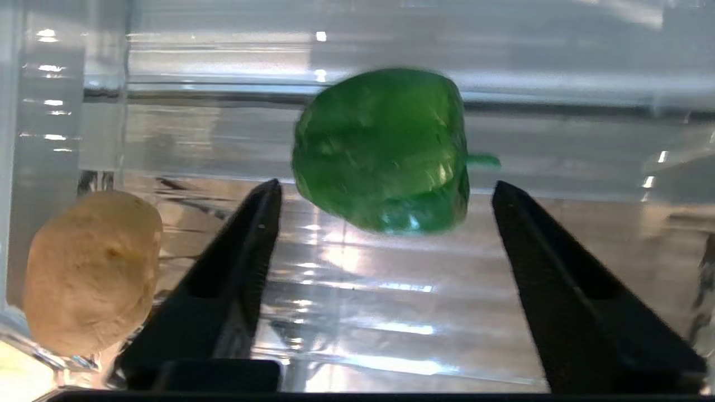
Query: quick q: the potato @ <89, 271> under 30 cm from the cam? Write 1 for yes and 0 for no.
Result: 1
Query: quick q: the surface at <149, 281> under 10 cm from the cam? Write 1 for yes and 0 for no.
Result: 0
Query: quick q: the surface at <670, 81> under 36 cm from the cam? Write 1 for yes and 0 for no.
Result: 1
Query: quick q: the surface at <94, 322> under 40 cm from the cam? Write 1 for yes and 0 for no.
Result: 1
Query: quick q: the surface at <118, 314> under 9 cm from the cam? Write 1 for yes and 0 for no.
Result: 0
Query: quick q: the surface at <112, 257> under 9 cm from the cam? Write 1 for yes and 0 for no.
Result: 0
